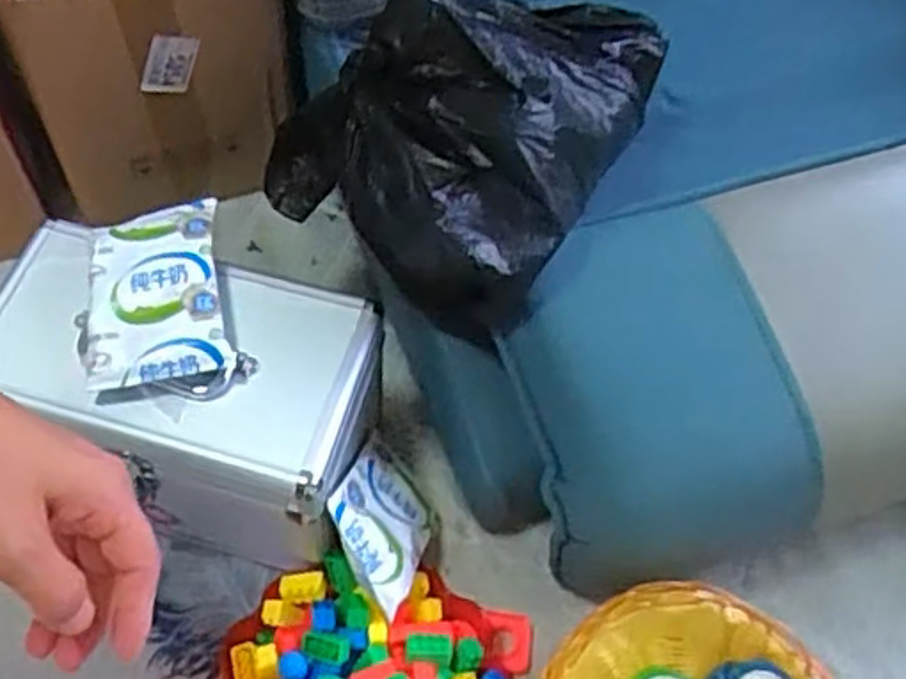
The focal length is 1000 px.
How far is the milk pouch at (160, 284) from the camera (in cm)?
70.6
